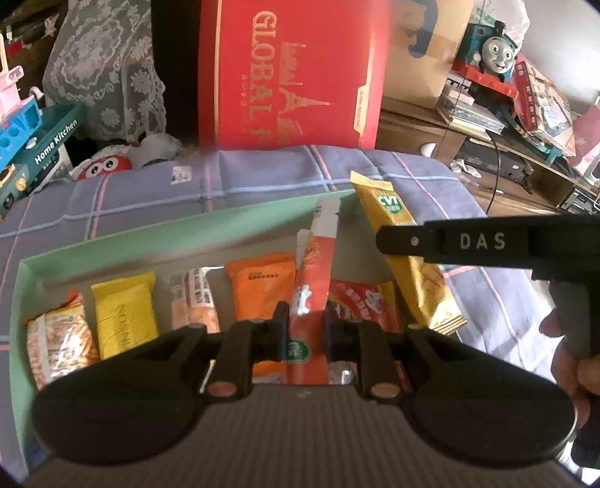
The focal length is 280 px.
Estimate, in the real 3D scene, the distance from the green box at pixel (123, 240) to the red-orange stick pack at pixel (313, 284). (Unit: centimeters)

18.5 centimeters

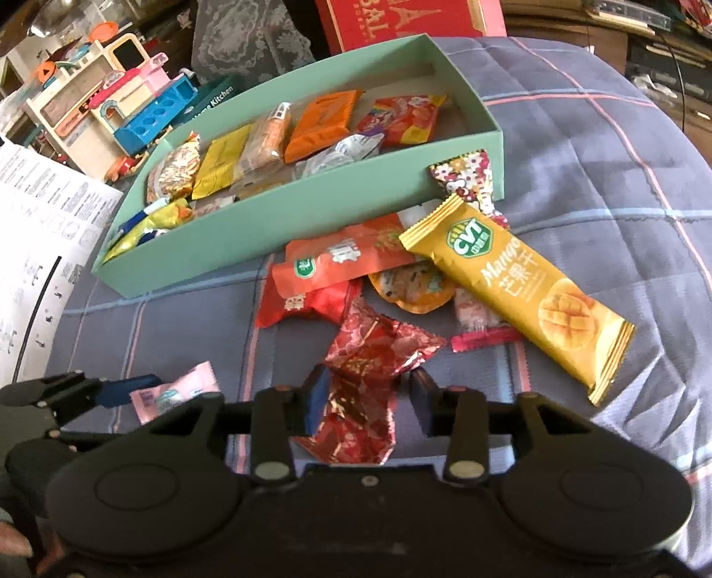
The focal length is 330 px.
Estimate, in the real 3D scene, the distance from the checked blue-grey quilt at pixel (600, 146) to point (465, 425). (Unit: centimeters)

26.9 centimeters

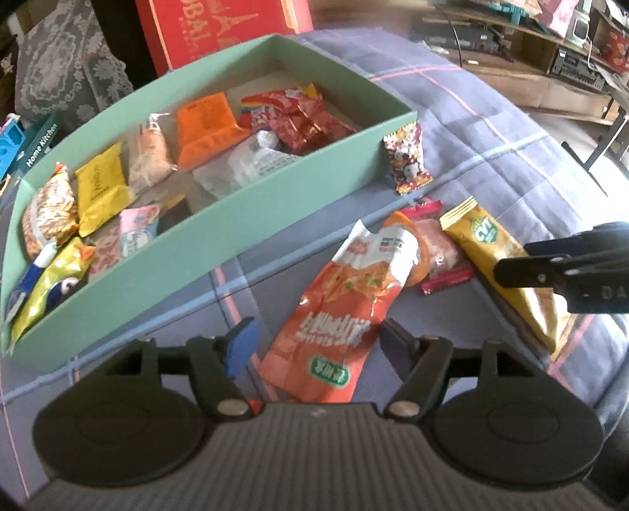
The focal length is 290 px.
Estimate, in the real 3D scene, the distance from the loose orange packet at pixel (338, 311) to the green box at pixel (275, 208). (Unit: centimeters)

8.0 centimeters

